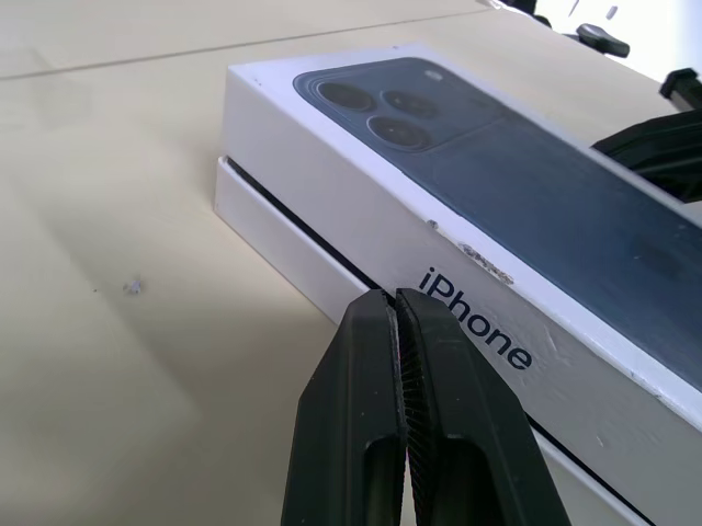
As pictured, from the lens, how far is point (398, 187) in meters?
0.10

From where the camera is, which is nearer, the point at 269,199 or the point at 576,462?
the point at 576,462

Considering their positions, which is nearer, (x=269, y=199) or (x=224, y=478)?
(x=224, y=478)

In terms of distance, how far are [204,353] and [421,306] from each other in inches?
2.29

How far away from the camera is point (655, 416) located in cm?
8.1

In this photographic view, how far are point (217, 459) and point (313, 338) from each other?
0.04 m

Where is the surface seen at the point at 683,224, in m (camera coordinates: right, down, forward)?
(0.103, -0.013, 0.134)

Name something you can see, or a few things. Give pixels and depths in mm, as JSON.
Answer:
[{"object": "white box", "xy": [275, 237], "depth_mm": 130}]

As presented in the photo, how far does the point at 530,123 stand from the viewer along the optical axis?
155 millimetres

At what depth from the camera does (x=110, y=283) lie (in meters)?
0.12

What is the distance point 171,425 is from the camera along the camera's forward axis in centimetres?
9.6

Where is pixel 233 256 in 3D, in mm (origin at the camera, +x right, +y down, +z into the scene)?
(-38, -3, 134)

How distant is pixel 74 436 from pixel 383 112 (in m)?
0.11

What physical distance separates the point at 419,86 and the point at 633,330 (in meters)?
0.10

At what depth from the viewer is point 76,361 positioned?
0.10m

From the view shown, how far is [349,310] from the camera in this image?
0.286ft

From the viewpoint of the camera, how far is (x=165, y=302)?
116 millimetres
